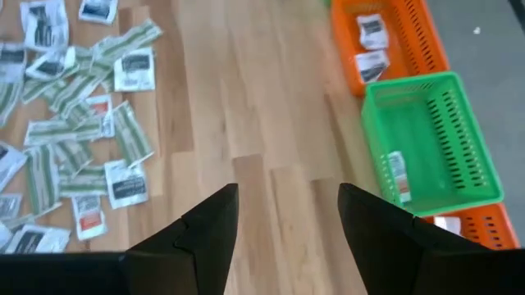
Measured horizontally, which side edge of the photo is a shorter distance from the green basket seen at column 420, row 123: right or left? -> Right
On a centred gripper, which side is a bumper pad against the orange basket seen at column 416, row 54 least needed, right or left? -> Left
If you covered the half of the photo that does show the packet seen at column 125, row 179, which half would stay visible, left or right? -> Right
